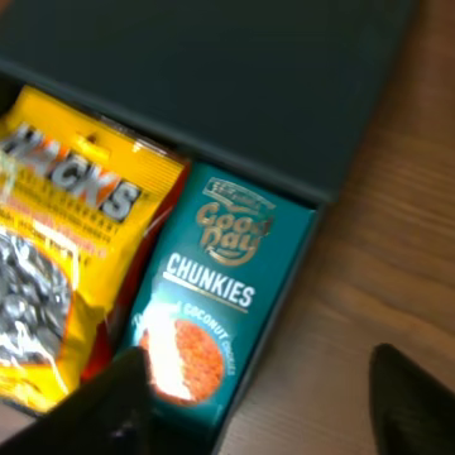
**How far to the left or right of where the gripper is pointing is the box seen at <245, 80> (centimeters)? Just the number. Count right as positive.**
-0.5

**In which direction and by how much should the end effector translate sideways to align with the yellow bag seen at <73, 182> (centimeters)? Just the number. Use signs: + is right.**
-9.8

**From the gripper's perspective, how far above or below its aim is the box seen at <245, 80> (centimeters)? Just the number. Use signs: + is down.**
-5.2

